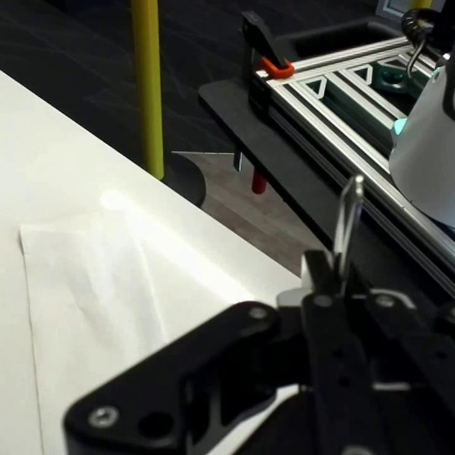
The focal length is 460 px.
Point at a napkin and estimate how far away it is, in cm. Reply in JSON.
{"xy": [98, 330], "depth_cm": 31.0}
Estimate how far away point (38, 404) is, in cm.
27.7
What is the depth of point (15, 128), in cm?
44.0
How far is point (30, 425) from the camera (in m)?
0.268
